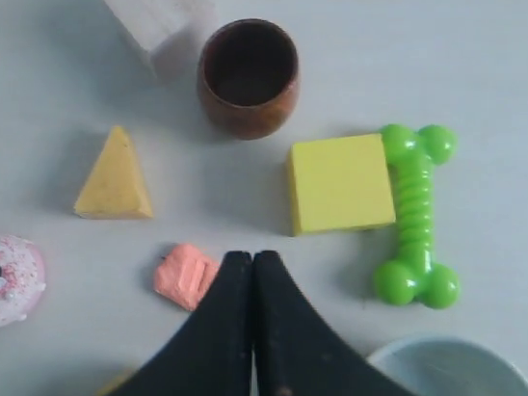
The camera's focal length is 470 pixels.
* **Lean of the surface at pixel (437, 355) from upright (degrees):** 25
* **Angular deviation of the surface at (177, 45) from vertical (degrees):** 3
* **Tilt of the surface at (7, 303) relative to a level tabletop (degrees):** 62
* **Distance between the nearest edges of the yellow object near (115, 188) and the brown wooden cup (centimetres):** 6.4
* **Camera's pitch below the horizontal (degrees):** 83
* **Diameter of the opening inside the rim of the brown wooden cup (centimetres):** 5.9
